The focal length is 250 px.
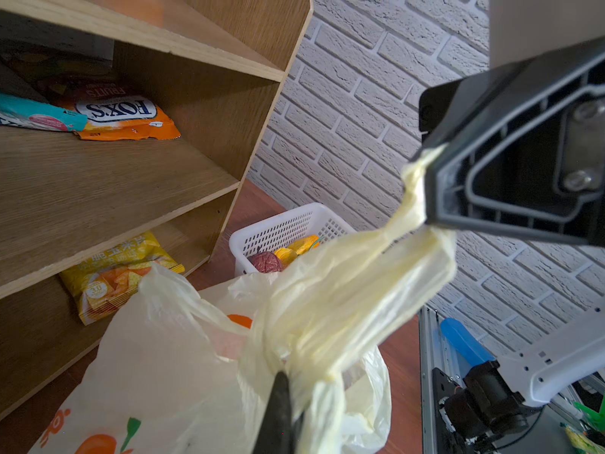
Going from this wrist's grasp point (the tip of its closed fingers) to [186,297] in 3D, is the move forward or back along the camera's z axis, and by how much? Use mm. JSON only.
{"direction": "forward", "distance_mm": 77}

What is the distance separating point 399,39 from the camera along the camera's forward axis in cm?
59.7

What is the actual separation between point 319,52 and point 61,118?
0.595 meters

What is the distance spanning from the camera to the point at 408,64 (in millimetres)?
605

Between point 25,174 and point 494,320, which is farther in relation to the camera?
point 494,320

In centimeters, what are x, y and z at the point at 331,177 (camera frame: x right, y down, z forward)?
(8.3, -13.3, 75.3)

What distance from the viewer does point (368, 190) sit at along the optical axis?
726 mm

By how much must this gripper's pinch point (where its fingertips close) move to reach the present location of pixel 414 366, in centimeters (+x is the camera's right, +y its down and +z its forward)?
(24.8, 23.0, 46.6)

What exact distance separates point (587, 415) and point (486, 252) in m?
0.581

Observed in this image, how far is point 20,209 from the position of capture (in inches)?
7.29

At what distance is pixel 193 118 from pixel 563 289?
2.875ft

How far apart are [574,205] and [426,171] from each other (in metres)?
0.065

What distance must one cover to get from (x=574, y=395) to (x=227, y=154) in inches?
48.39

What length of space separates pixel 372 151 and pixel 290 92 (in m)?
0.276

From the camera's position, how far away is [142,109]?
1.126 feet

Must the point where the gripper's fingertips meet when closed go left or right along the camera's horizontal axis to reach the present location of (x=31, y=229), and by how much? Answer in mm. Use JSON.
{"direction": "left", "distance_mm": 195}

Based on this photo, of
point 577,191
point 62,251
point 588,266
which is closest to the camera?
point 577,191

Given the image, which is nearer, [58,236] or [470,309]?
[58,236]

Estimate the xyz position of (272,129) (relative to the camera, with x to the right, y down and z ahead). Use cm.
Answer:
(-9.4, -27.2, 77.8)

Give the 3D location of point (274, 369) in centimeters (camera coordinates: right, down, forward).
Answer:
(-1.0, 4.5, 8.5)

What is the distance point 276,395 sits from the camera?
77 millimetres

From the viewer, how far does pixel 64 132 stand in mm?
271

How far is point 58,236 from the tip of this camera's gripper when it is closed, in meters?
0.208

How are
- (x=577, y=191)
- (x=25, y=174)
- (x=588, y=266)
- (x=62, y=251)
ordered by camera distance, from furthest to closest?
(x=588, y=266)
(x=25, y=174)
(x=62, y=251)
(x=577, y=191)

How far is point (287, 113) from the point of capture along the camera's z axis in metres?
0.744

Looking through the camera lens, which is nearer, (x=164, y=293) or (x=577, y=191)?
(x=577, y=191)

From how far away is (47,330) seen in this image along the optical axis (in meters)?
0.259
